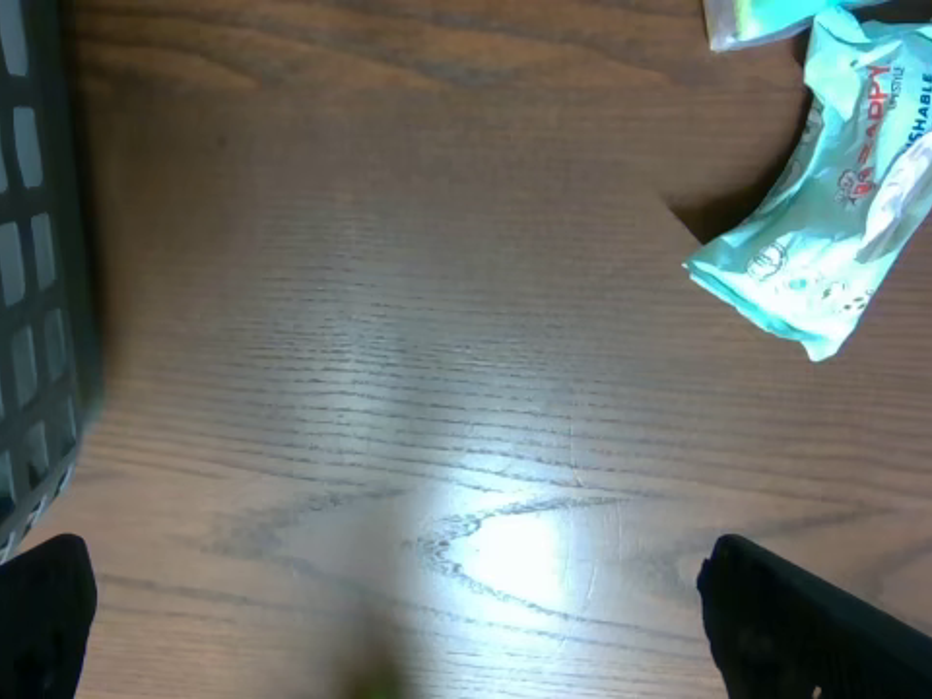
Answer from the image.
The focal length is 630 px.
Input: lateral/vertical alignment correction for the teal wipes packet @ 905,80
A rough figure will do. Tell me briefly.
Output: It needs 16 cm right and 6 cm up.
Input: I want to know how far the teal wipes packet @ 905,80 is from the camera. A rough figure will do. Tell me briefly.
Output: Approximately 20 cm.
